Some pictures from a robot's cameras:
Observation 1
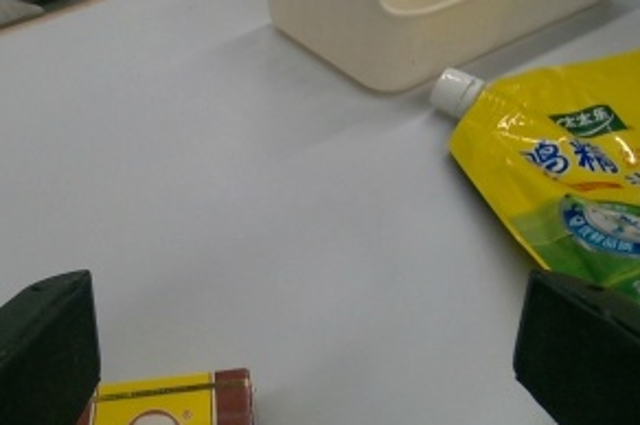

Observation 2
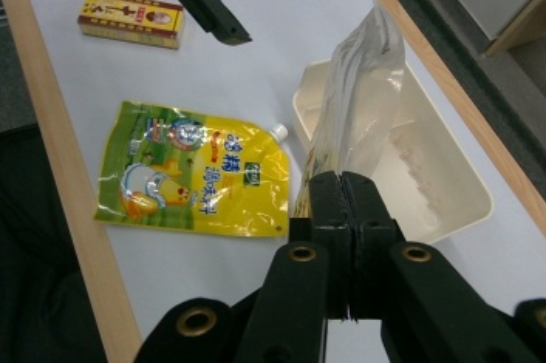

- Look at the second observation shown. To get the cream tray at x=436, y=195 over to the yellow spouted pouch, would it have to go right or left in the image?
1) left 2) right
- 1) left
